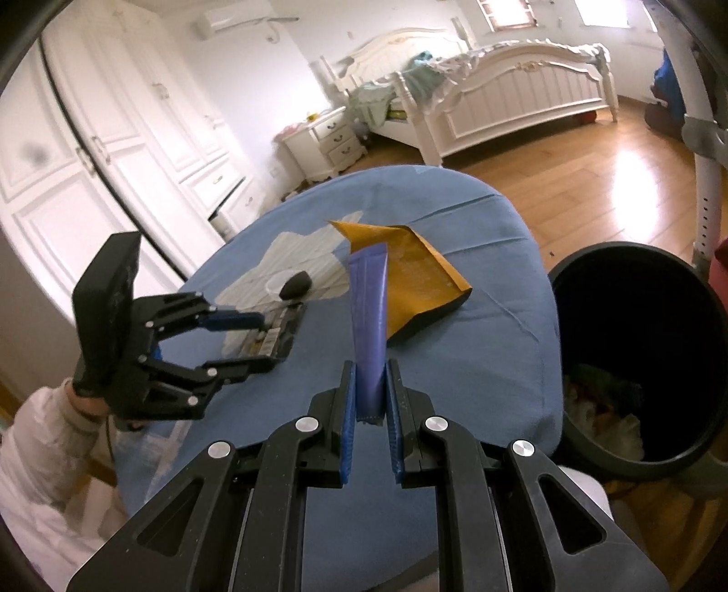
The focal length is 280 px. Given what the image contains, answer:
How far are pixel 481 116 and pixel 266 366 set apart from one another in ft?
5.645

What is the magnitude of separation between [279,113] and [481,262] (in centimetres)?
299.7

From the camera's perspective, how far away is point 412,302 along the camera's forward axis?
17.7 cm

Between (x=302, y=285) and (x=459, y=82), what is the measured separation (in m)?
1.501

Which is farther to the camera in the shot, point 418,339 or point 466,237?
point 466,237

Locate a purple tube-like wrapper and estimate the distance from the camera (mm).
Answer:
(370, 319), 116 mm

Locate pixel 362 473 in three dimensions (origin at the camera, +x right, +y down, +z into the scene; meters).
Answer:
(-0.002, 0.090, 0.131)

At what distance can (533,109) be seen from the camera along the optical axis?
124.0 cm

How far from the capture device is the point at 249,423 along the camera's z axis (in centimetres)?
19.3

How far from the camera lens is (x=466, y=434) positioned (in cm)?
7.2

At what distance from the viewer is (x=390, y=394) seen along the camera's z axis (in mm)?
97

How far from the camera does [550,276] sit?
0.913ft

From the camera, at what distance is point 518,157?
1.360 metres

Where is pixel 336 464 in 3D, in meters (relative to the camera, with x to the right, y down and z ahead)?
(-0.008, 0.043, 0.067)

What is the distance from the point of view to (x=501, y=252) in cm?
18.5

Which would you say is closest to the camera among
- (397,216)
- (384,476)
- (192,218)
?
(384,476)

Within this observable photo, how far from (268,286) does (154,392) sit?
0.196 m

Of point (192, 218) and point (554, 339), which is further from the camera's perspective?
point (192, 218)
